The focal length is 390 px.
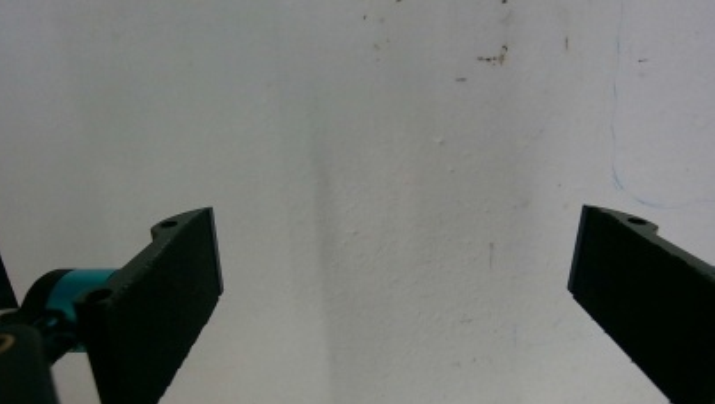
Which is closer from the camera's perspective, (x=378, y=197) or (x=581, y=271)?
(x=581, y=271)

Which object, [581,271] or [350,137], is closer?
[581,271]

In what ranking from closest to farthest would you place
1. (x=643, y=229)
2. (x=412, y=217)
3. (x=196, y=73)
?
(x=643, y=229), (x=196, y=73), (x=412, y=217)

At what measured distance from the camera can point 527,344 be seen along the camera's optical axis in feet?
0.710

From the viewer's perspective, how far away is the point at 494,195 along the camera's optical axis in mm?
192

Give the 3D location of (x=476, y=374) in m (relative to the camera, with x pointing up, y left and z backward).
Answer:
(-0.098, -0.067, -0.219)

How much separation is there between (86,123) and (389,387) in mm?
202

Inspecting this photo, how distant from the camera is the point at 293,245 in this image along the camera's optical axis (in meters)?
0.190

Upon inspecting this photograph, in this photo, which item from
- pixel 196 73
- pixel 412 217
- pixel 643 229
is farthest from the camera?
pixel 412 217

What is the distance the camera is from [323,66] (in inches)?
6.68

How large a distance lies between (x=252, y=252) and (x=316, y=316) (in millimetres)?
48

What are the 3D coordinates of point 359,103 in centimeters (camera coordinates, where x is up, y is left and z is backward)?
(4.5, -0.1, -17.5)

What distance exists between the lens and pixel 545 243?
20.1 centimetres

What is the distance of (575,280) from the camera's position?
0.106 meters

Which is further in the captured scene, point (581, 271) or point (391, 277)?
point (391, 277)

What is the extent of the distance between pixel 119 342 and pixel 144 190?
0.444ft

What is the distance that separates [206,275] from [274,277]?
10.3cm

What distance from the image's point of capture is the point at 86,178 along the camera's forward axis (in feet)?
0.568

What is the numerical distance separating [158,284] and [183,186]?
0.117 metres

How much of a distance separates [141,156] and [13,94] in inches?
2.24

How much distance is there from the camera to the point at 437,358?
0.214 meters

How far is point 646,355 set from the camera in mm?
79

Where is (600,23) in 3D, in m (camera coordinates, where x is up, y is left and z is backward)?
(0.081, -0.111, -0.175)
